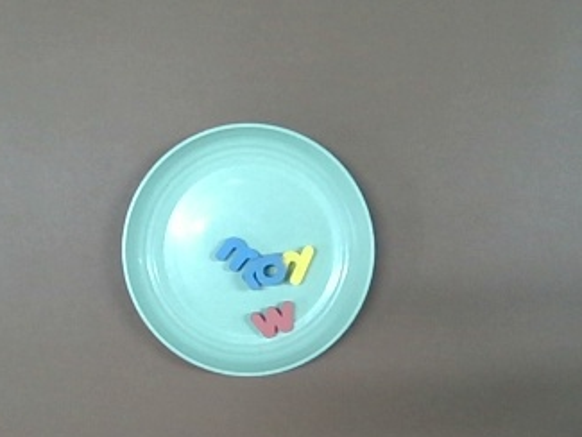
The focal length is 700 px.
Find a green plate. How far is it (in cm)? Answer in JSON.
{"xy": [258, 185], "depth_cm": 56.5}
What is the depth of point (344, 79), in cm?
56.1
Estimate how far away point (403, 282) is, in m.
0.575
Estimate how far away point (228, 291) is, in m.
0.574
